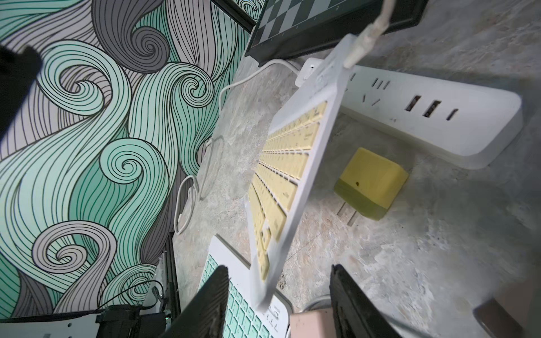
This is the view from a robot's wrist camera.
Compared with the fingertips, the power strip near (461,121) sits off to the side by 4 in right.
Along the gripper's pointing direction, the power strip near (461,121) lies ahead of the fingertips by 2 in.
